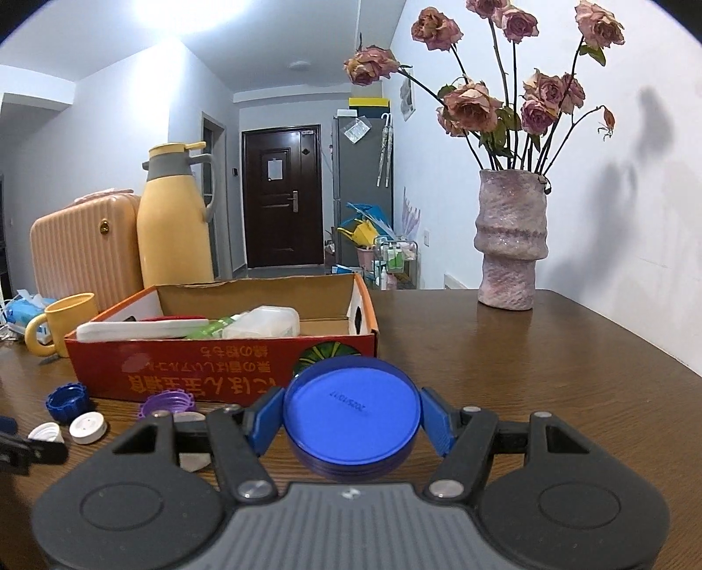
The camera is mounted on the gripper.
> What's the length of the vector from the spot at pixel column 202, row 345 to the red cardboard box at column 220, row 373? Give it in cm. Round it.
approx. 3cm
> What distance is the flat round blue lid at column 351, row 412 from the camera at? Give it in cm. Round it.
approx. 13cm
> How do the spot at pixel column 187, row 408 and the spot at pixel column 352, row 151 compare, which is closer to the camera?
the spot at pixel column 187, row 408
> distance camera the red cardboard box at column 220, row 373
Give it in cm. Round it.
approx. 26cm
